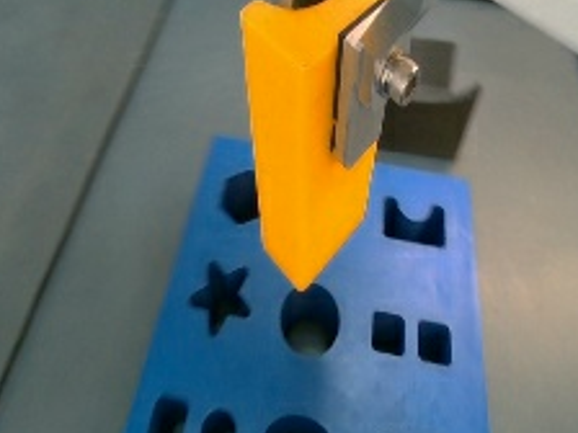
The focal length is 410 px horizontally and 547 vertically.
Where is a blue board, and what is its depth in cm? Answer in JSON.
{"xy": [241, 413], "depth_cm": 25.9}
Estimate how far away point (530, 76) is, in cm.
48.8
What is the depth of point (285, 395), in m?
0.265
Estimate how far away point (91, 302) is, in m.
0.345
